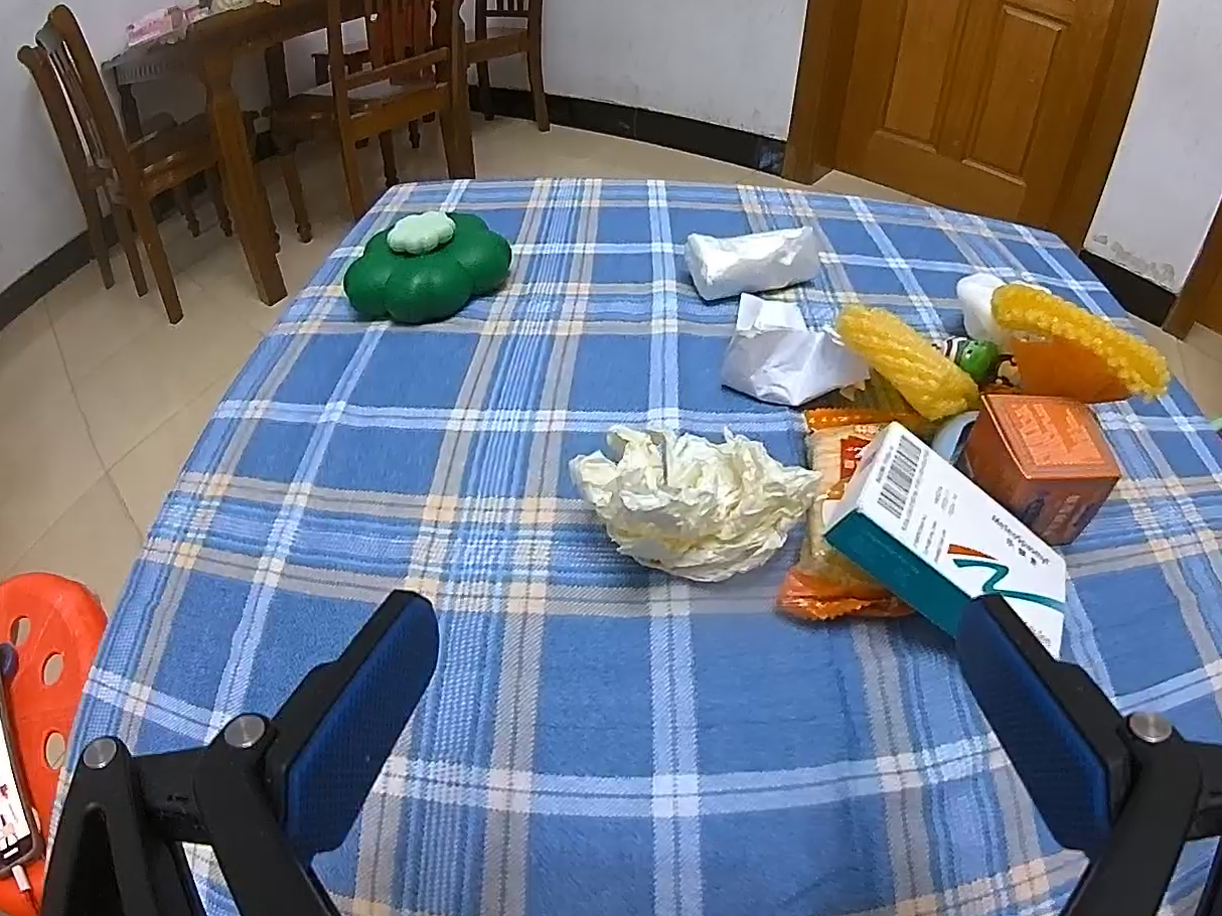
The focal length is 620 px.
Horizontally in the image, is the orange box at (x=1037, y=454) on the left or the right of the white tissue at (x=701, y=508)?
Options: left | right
right
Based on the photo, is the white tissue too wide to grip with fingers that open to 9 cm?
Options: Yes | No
No
